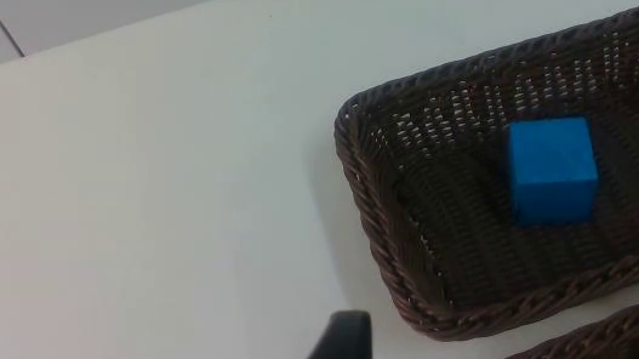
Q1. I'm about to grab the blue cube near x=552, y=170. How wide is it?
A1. 5.5 centimeters.

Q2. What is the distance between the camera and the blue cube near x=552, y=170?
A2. 46.3 centimeters.

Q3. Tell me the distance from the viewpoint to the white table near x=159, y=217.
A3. 54.7 centimeters.

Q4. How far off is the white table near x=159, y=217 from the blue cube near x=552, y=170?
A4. 28.5 centimeters.

